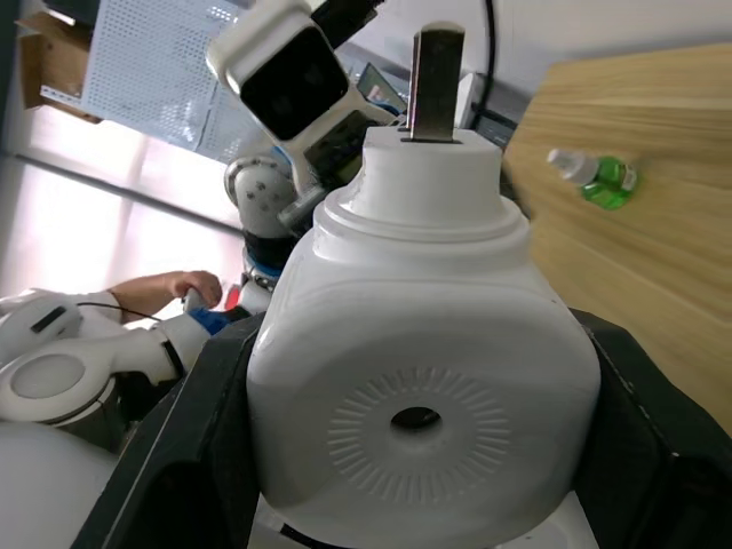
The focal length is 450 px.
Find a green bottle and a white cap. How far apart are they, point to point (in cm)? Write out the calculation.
Green bottle: at (606, 180), depth ≈ 40.8 cm
White cap: at (578, 166), depth ≈ 40.9 cm
Gap across the image ≈ 2.9 cm
Depth gap = 40.9 - 40.8 = 0.1 cm
Straight-line distance = sqrt(gap across the image^2 + depth gap^2) = sqrt(2.9^2 + 0.1^2) = 2.9 cm
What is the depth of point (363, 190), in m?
0.072
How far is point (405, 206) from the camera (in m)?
0.068
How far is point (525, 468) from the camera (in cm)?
7.4
